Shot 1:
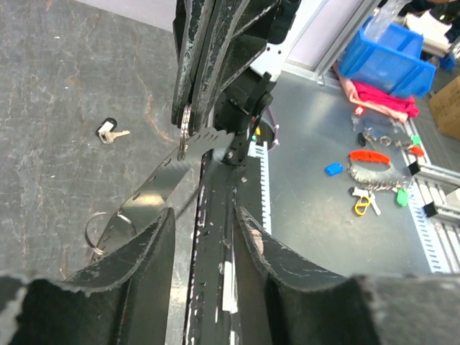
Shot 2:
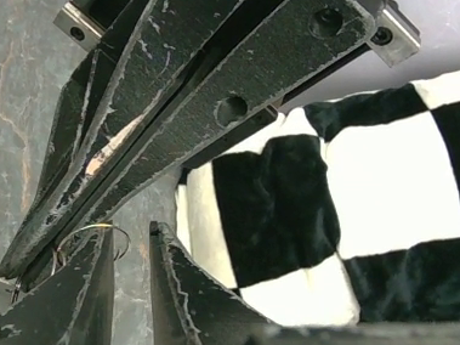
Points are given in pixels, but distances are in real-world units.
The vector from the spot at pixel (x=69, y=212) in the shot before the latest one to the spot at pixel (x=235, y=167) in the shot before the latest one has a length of 29.1 cm.
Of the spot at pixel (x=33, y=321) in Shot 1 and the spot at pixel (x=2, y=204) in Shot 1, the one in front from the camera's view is the spot at pixel (x=33, y=321) in Shot 1.
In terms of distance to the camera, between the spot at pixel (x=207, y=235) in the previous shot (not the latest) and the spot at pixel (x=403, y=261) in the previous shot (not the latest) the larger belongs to the spot at pixel (x=403, y=261) in the previous shot (not the latest).
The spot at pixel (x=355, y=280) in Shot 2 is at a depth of 62.3 cm.
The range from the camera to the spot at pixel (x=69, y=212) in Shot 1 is 42.4 cm.
